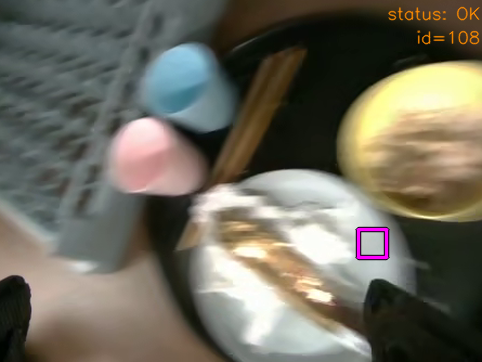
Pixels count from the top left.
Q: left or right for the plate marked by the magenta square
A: Right.
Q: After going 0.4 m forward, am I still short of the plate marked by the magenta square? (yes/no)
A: No.
